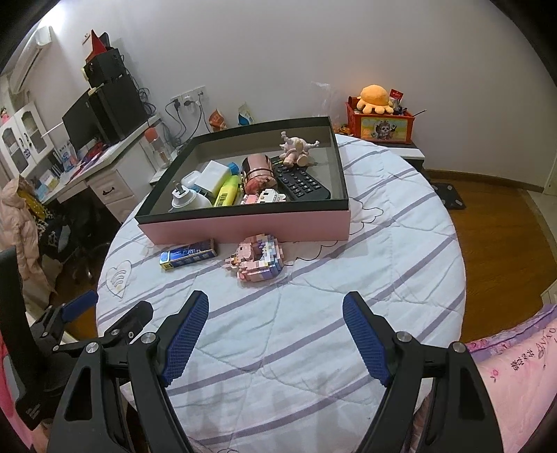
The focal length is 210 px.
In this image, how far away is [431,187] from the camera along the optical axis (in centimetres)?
26.4

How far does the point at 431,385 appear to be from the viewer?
11.8 cm

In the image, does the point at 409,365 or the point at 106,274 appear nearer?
the point at 409,365

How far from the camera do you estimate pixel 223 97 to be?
3.313 ft

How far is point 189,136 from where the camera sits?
3.970 ft

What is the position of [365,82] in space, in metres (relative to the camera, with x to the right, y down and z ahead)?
(0.488, -0.839, 0.846)

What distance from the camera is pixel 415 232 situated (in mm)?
217

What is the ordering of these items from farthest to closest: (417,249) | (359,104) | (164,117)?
(164,117), (359,104), (417,249)

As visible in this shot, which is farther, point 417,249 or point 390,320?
point 417,249

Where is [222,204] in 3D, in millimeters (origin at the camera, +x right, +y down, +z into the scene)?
(-72, -48, 291)

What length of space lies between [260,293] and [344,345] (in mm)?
99

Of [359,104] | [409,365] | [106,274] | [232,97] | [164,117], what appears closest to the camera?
[409,365]

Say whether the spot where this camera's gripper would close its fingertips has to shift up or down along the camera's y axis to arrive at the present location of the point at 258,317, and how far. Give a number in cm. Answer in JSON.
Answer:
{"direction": "down", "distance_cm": 4.0}

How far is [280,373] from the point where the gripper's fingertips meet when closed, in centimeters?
8.5

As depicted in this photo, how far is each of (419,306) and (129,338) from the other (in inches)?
9.85

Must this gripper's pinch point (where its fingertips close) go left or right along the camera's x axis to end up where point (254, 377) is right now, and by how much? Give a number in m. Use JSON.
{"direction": "left", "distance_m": 0.019}

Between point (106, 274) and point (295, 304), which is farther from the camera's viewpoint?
point (106, 274)

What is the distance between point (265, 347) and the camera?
17.9 centimetres

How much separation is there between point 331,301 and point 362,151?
27.6 centimetres

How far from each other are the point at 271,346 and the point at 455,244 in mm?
245

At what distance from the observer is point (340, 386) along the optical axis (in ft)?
0.465

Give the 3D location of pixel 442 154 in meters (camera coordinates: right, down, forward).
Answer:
(1.171, -0.592, 1.071)

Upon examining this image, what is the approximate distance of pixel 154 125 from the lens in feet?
3.460

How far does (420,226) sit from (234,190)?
0.852ft

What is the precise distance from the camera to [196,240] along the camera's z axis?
27.4 centimetres

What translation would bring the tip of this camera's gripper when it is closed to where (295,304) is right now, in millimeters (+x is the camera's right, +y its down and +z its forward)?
(19, 26, 72)

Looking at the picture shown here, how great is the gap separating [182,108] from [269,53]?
0.611m
